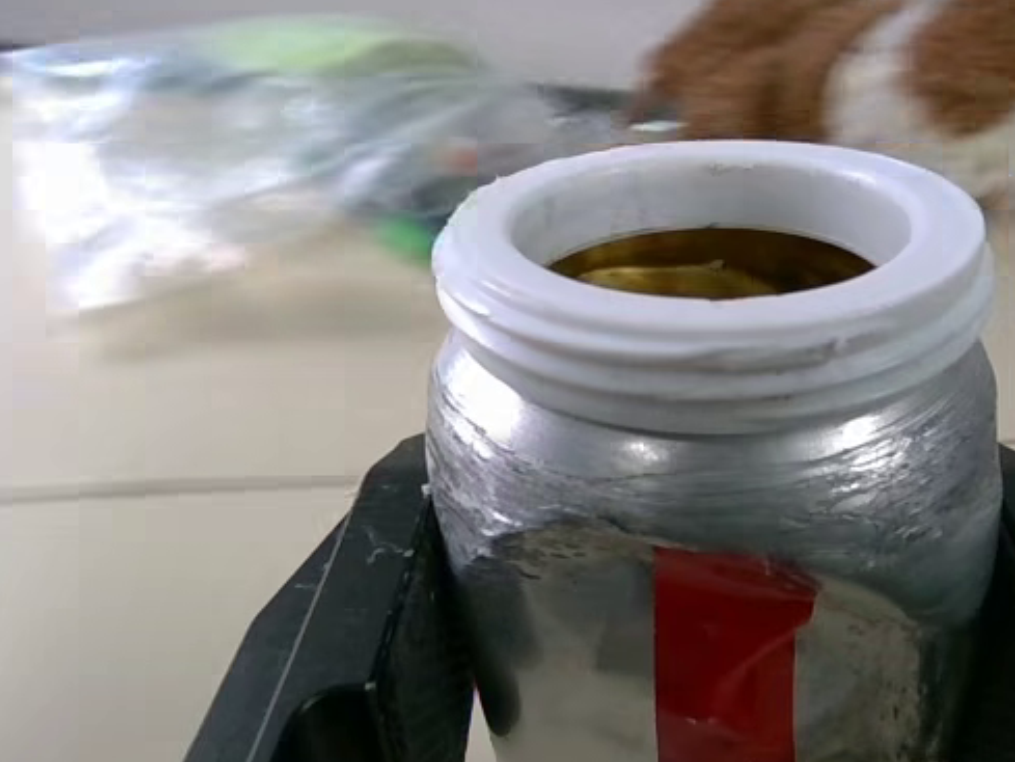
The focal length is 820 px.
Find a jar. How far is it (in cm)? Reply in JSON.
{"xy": [715, 501], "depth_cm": 5.6}
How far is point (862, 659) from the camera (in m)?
0.061
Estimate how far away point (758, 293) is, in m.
0.076
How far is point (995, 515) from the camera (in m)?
0.066
